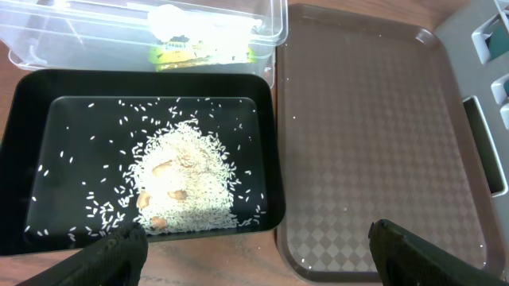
fingertip distance (the black tray @ <41, 116>): 31.4cm.
the brown tray @ <380, 162> offset from gripper (L/R): 17.0cm to the right.
the brown tray @ <380, 162> forward separation from the fingertips along the gripper's axis: 23.6cm.
